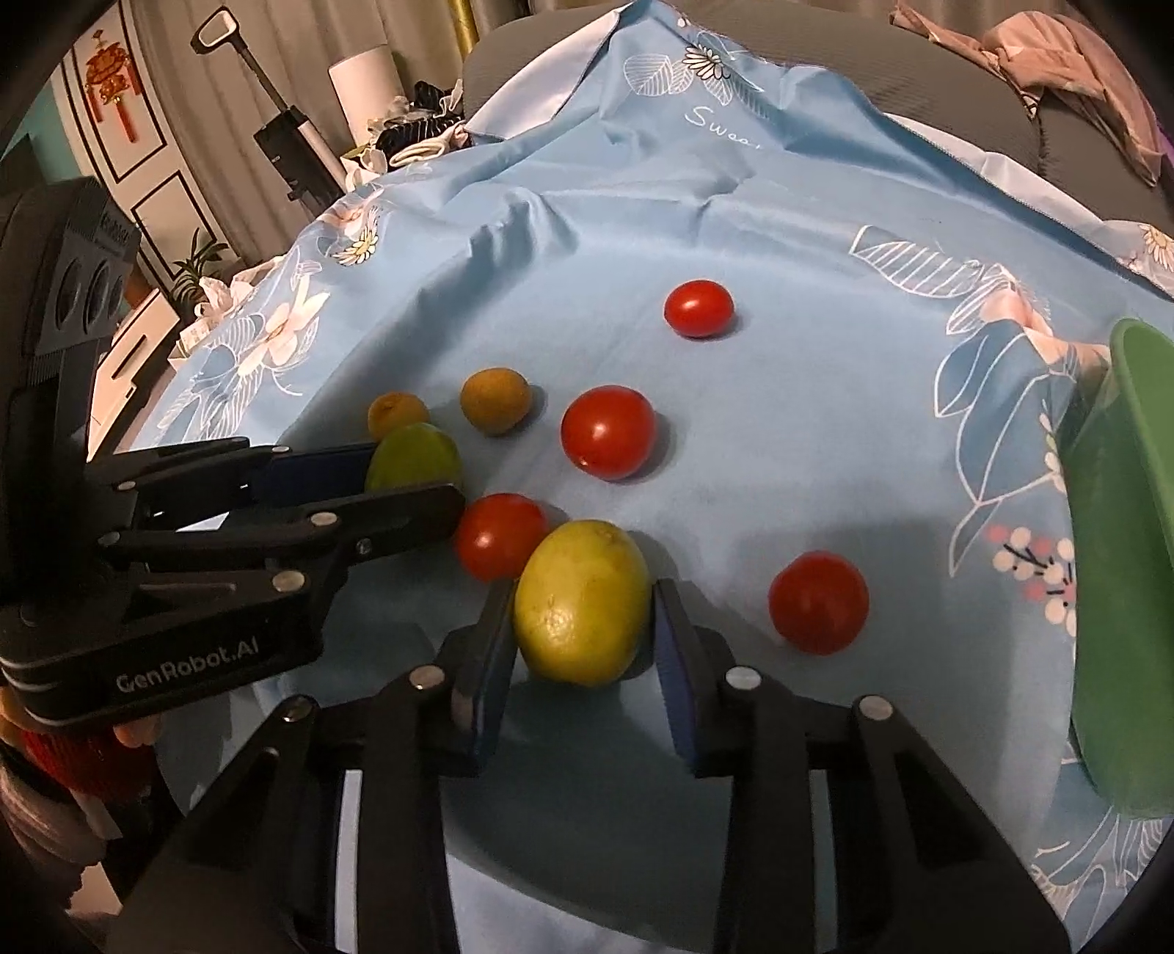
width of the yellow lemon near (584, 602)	32 mm
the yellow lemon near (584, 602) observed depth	97 mm
